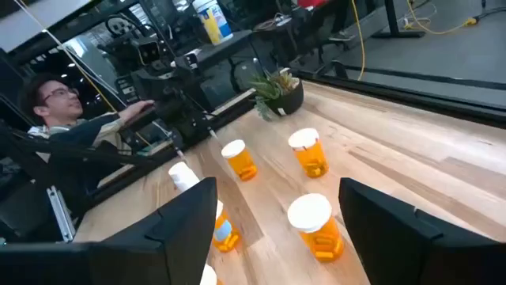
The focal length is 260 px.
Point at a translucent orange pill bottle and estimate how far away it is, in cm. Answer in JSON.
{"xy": [311, 218], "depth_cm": 25.4}
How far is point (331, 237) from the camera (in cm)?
26.3
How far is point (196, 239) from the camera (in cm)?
8.0
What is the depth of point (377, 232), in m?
0.079
